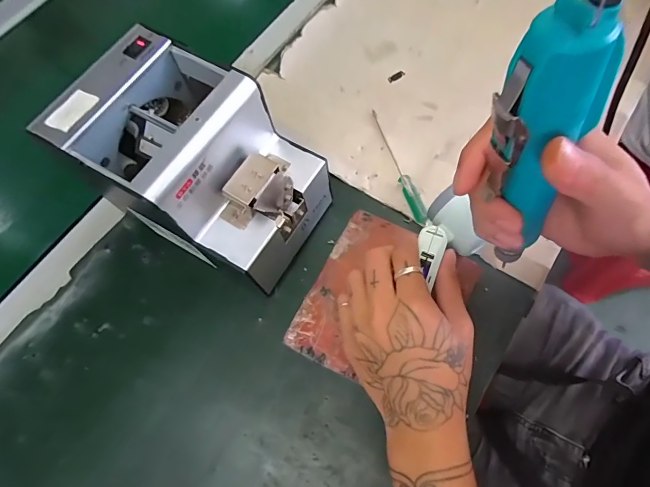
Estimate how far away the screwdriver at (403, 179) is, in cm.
43.2
